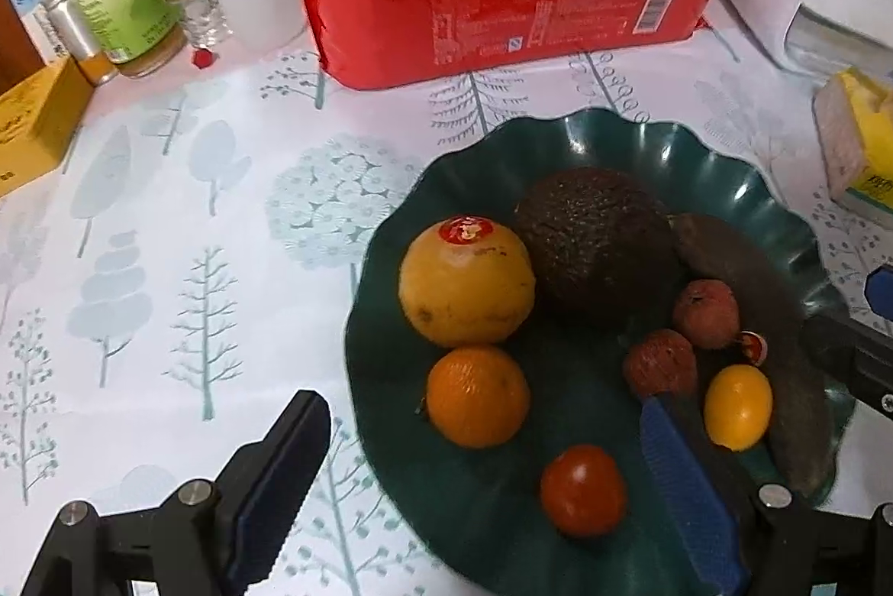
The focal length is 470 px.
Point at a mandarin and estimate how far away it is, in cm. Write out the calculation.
Location: (478, 395)
Edges: (440, 433), (514, 360)
Apparent span = sqrt((514 - 440)^2 + (433 - 360)^2) = 104 px
Actual span: about 3.9 cm
Depth = focal length * actual span / apparent span = 470 * 3.9 / 104 = 17.6 cm
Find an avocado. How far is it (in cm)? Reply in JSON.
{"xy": [594, 242], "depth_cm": 16.6}
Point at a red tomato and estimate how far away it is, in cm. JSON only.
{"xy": [583, 488], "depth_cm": 15.7}
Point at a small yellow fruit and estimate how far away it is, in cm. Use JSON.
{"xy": [738, 407], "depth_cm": 16.7}
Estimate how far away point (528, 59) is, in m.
0.288
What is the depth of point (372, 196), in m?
0.245
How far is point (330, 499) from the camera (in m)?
0.180
